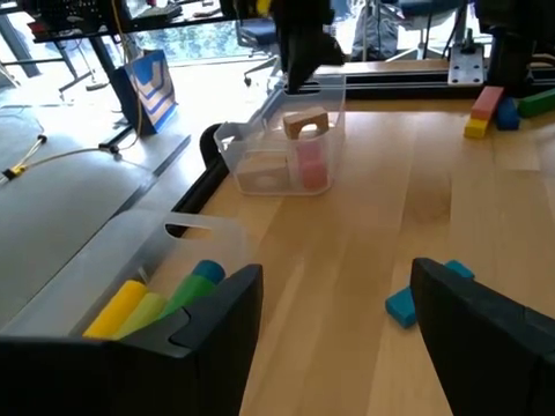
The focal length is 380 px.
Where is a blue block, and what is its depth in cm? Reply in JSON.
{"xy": [399, 304], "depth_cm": 30.3}
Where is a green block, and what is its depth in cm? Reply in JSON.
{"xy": [552, 99], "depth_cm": 50.0}
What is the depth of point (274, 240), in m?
0.404
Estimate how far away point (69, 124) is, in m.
3.083
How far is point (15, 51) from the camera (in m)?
3.645
